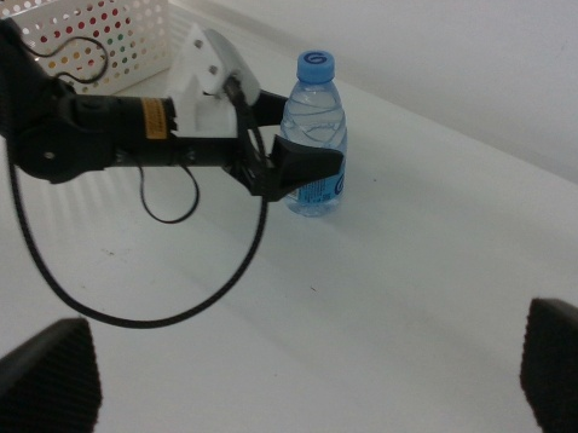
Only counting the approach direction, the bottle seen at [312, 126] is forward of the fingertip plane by 39cm.
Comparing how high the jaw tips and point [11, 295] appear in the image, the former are lower.
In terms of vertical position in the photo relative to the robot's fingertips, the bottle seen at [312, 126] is further up.
